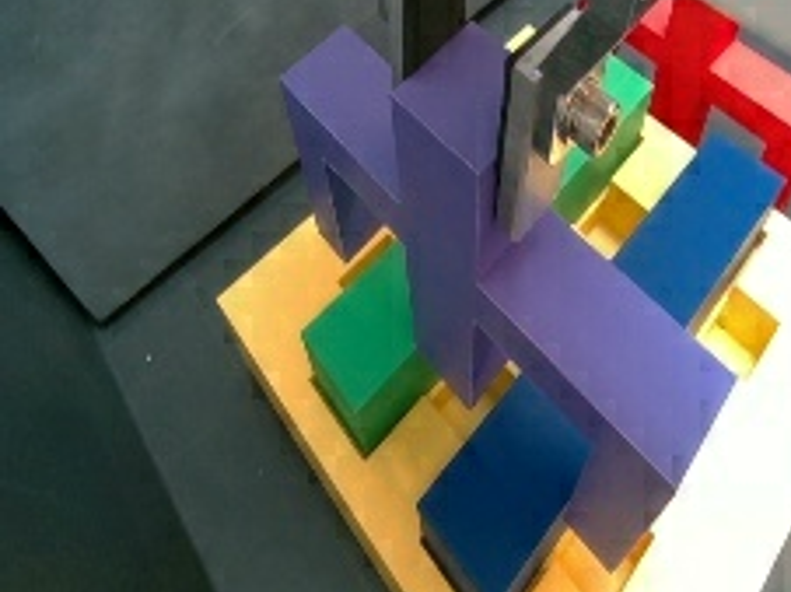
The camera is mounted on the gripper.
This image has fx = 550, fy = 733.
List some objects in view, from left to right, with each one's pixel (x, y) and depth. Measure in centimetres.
green block: [369, 366]; 21.4 cm
green block: [582, 180]; 26.8 cm
blue block: [722, 197]; 24.7 cm

